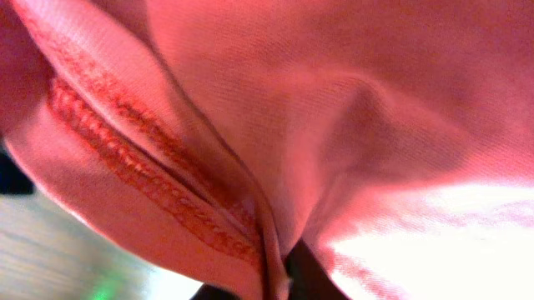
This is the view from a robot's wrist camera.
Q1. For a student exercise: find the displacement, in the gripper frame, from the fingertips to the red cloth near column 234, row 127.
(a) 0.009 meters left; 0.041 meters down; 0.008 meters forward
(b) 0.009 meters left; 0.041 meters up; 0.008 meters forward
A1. (b) 0.009 meters left; 0.041 meters up; 0.008 meters forward

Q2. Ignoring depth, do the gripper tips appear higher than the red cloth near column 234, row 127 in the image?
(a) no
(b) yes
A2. (a) no

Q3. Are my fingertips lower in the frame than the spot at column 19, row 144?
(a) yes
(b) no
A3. (a) yes

